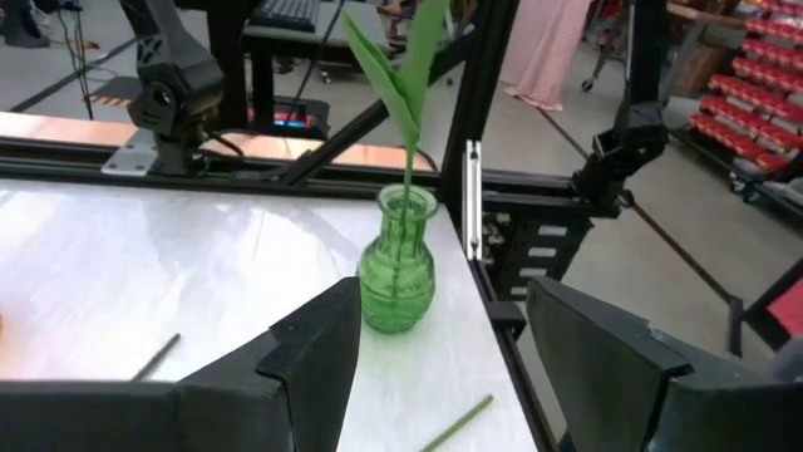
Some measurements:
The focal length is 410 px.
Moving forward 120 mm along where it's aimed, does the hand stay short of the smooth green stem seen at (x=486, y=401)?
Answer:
Yep.
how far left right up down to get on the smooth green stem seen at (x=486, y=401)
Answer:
Lining the jaws up with the smooth green stem seen at (x=486, y=401) requires a translation of 58 mm to the right and 195 mm down.
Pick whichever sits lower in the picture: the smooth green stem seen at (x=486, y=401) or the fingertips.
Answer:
The smooth green stem seen at (x=486, y=401) is lower in the picture.
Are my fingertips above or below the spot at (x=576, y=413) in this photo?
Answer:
The fingertips appear above the spot at (x=576, y=413) in the photo.
